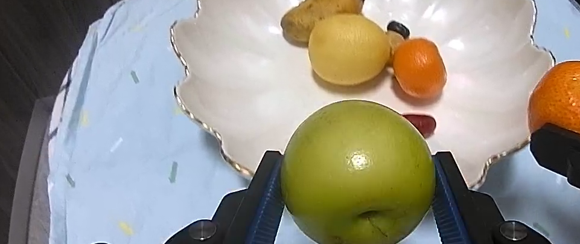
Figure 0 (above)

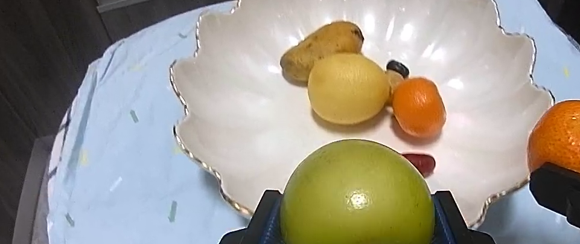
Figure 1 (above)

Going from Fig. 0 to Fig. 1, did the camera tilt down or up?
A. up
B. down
A
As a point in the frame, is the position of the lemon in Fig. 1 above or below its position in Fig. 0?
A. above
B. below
B
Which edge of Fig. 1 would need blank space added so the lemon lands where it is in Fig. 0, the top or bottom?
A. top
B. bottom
B
